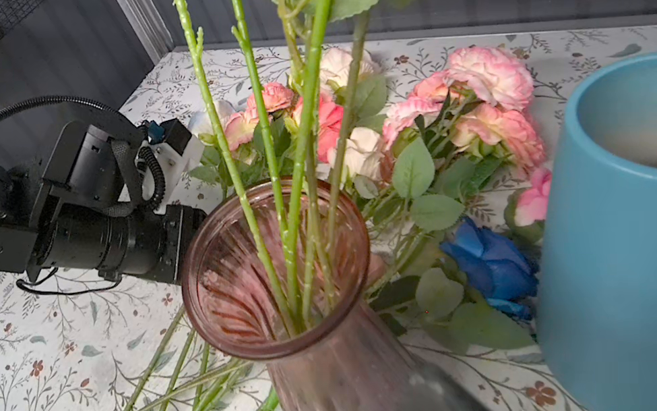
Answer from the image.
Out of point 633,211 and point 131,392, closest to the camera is point 633,211.
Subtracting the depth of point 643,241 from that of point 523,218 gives 20 cm.
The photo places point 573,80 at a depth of 55 cm.
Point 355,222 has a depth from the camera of 24 cm.
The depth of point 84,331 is 52 cm.
